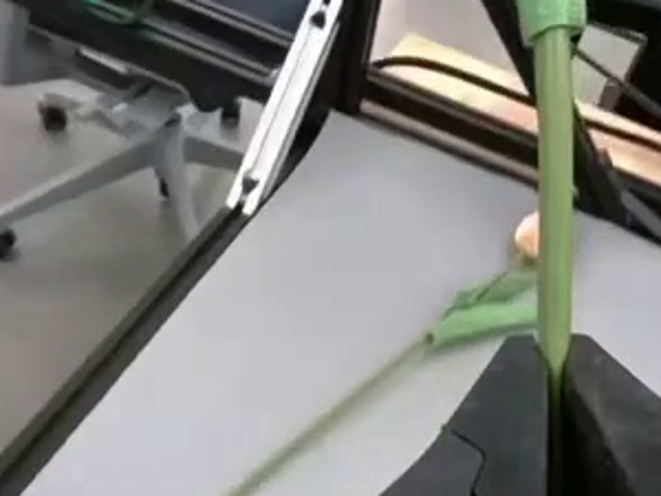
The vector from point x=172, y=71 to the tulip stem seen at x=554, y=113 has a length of 20.8 inches.
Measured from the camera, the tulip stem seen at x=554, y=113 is 3.7 inches away.
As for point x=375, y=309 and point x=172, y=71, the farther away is point x=172, y=71.
